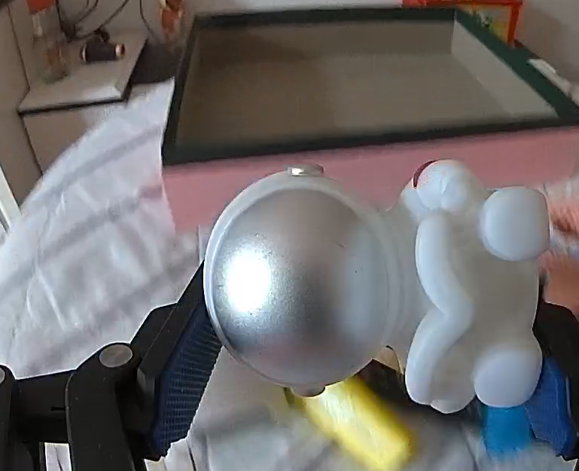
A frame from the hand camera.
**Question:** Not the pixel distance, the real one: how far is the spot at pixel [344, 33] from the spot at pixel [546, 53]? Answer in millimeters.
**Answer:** 1451

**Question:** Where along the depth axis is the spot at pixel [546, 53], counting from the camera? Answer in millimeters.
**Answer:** 1460

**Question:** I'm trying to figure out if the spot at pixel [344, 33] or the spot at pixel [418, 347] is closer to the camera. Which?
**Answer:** spot at pixel [418, 347]

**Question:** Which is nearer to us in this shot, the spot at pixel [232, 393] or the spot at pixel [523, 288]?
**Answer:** spot at pixel [523, 288]

